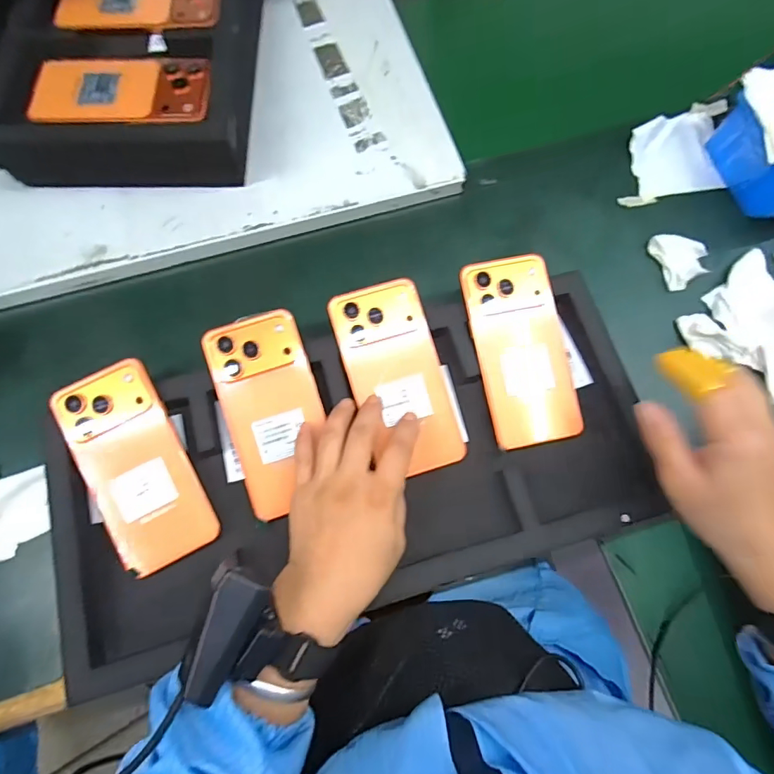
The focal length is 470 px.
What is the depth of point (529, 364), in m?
0.40
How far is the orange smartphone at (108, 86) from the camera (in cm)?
44.3
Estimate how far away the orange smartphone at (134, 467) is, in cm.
38.0
